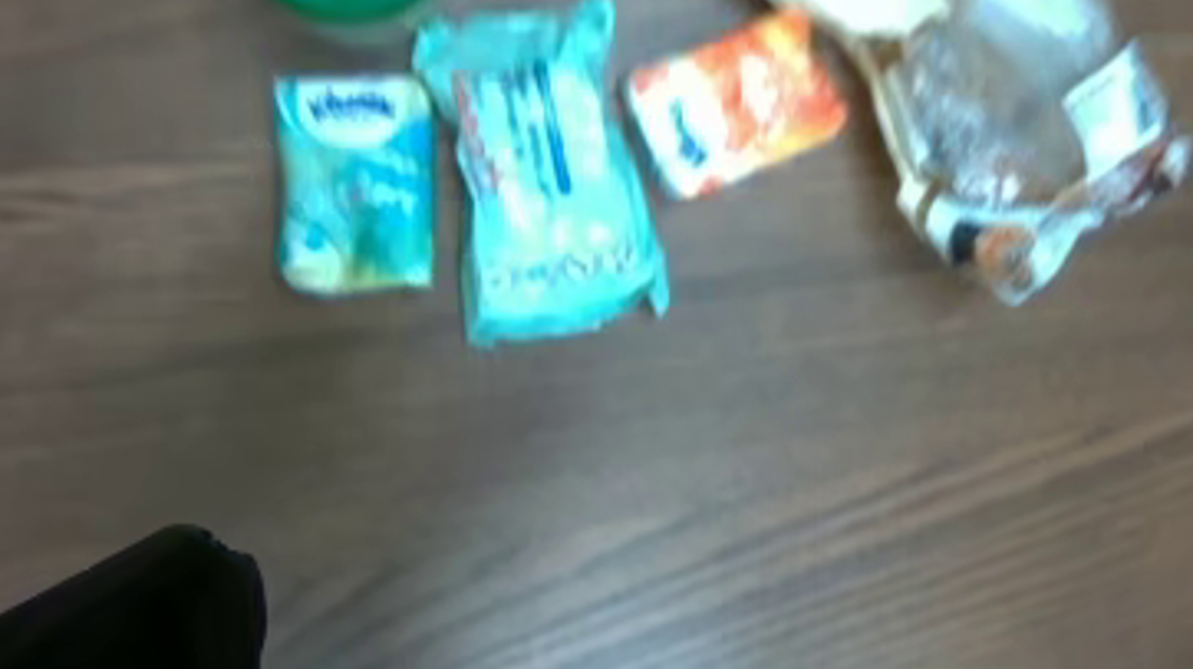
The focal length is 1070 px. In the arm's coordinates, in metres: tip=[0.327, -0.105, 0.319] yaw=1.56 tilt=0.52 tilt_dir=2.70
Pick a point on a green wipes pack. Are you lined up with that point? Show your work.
Green wipes pack: at (350, 116)
Going straight down, the gripper lands at: (530, 314)
Error right in the picture: about -0.063 m
Error up in the picture: about 0.069 m
Picture right, in the arm's axes = (cos(yaw), sin(yaw)) = (cos(1.56), sin(1.56)) = (0.011, 1.000)
Picture up, in the arm's axes = (-sin(yaw), cos(yaw)) = (-1.000, 0.011)
Move = error right * picture right + error up * picture up = -0.063 * (0.011, 1.000) + 0.069 * (-1.000, 0.011) = (-0.070, -0.062) m
Goal = tip + move = (0.327, -0.105) + (-0.070, -0.062) = (0.257, -0.167) m
Length of the move = sqrt((-0.070)^2 + (-0.062)^2) = 0.094 m
Lined up (within 0.02 m)? 0.094 >= 0.02, so no
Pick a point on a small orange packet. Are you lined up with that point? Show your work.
Small orange packet: at (733, 103)
Going straight down, the gripper lands at: (530, 314)
Error right in the picture: about 0.072 m
Error up in the picture: about 0.079 m
Picture right, in the arm's axes = (cos(yaw), sin(yaw)) = (cos(1.56), sin(1.56)) = (0.011, 1.000)
Picture up, in the arm's axes = (-sin(yaw), cos(yaw)) = (-1.000, 0.011)
Move = error right * picture right + error up * picture up = 0.072 * (0.011, 1.000) + 0.079 * (-1.000, 0.011) = (-0.078, 0.073) m
Goal = tip + move = (0.327, -0.105) + (-0.078, 0.073) = (0.249, -0.032) m
Length of the move = sqrt((-0.078)^2 + 0.073^2) = 0.107 m
Lined up (within 0.02 m)? 0.107 >= 0.02, so no
